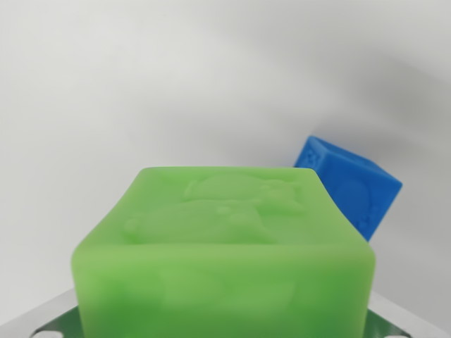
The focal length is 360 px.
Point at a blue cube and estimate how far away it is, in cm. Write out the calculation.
Position in the image: (362, 189)
Edge pixels: (301, 151), (385, 212)
Size in pixels = sqrt((385 - 301)^2 + (212 - 151)^2) = 104 px
Real size: about 7.1 cm
Depth = focal length * real size / size in pixels = 360 * 7.1 / 104 = 24.6 cm
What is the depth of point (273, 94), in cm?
26.0
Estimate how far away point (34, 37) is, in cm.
25.0
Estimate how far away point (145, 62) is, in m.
0.255
